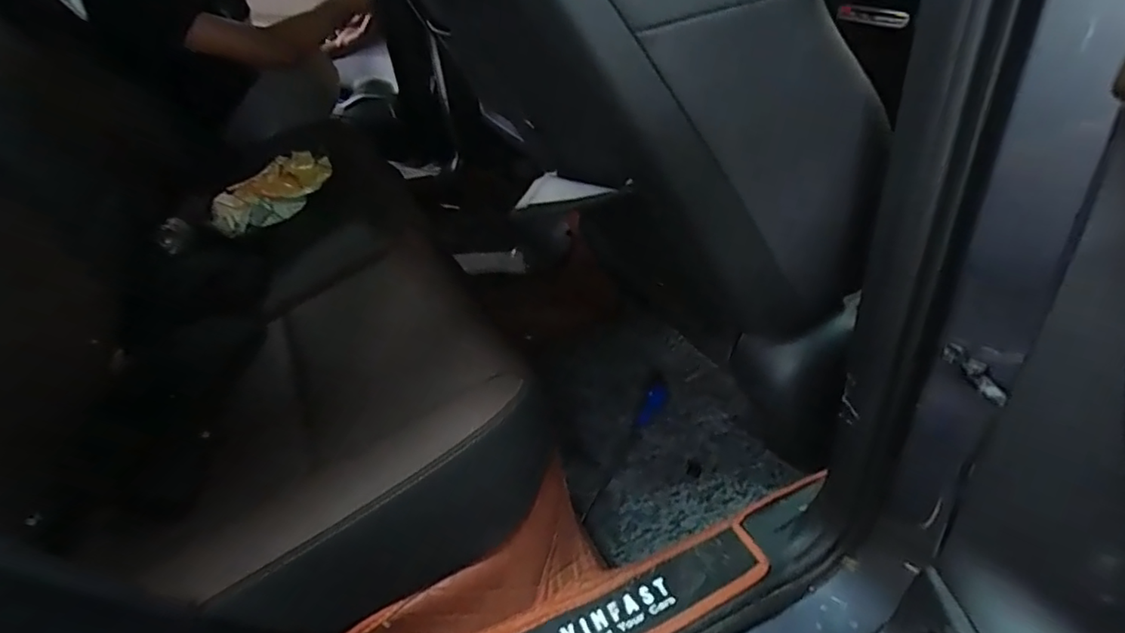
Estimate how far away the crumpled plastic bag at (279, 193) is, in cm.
97.8
